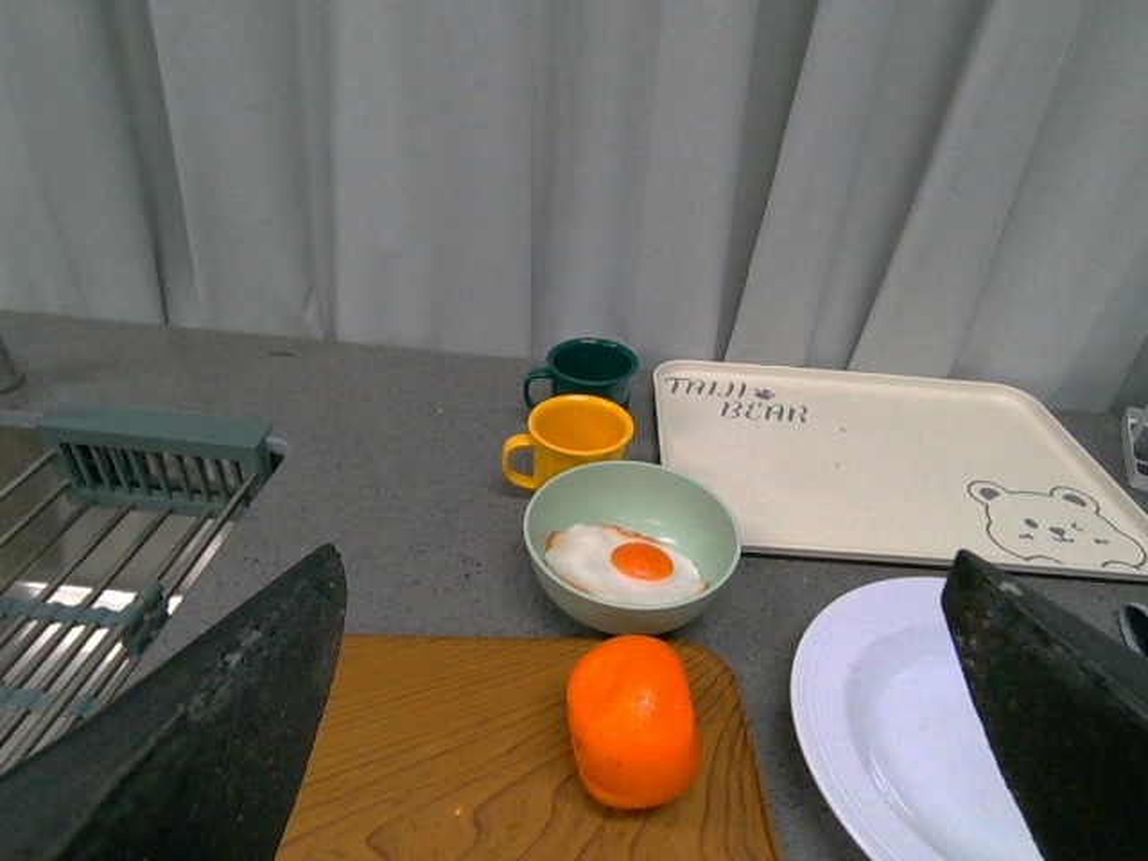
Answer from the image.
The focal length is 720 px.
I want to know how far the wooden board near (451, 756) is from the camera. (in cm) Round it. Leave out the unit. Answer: 35
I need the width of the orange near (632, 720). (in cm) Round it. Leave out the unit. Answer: 6
